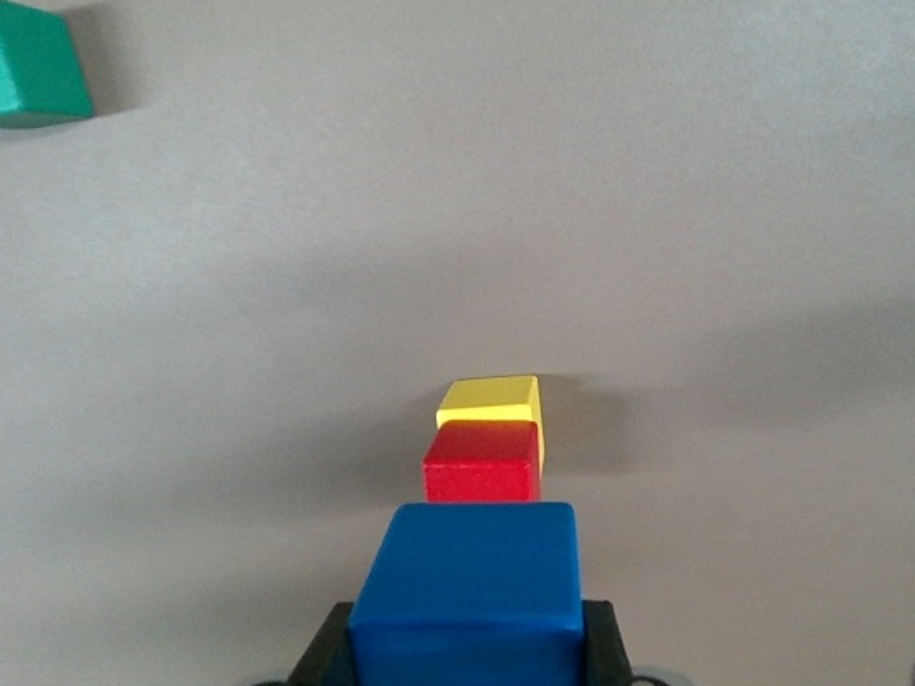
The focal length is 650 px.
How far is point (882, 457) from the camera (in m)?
0.37
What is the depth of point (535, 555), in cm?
15.3
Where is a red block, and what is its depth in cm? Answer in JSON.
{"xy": [479, 462], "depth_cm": 29.0}
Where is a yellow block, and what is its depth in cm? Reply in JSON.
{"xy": [486, 398], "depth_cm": 35.0}
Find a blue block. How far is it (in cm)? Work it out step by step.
Pixel: (467, 614)
Endpoints: (353, 647), (580, 647)
Size in the image = 580 − 353 = 227 px
Real size ≈ 4.7 cm
Depth = focal length × real size ÷ size in the image = 650 × 4.7 ÷ 227 = 13.5 cm
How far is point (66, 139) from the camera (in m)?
0.36
